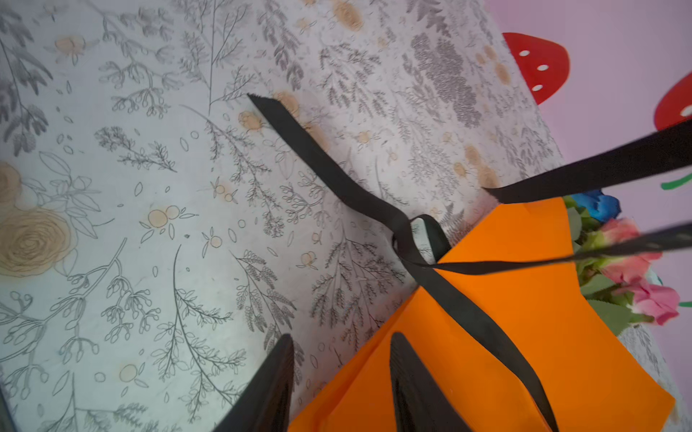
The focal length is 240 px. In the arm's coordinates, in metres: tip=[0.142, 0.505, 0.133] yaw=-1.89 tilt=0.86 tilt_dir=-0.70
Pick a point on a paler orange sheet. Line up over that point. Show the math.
Paler orange sheet: at (604, 395)
Going straight down, the gripper lands at: (280, 321)
Gap right in the picture ≈ 0.335 m
Gap up in the picture ≈ -0.077 m
Picture right, in the arm's axes = (cos(yaw), sin(yaw)) = (cos(-1.89), sin(-1.89)) = (-0.314, -0.949)
Picture up, in the arm's axes = (-sin(yaw), cos(yaw)) = (0.949, -0.314)
Move = gap right × picture right + gap up × picture up = 0.335 × (-0.314, -0.949) + (-0.077) × (0.949, -0.314) = (-0.178, -0.294) m
Goal = tip + move = (0.142, 0.505) + (-0.178, -0.294) = (-0.036, 0.211) m
Length of the move = √((-0.178)² + (-0.294)²) = 0.344 m
Lined up before moving (within 0.02 m)? 0.344 ≥ 0.02, so no
